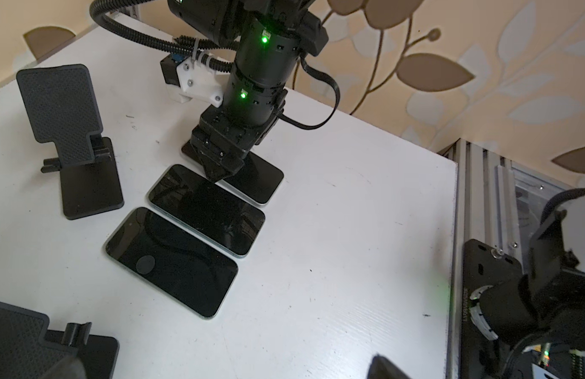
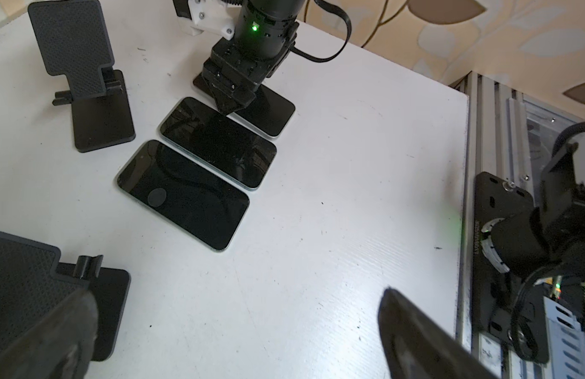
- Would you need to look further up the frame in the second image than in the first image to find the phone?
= yes
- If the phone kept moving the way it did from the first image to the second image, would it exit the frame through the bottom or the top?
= the top
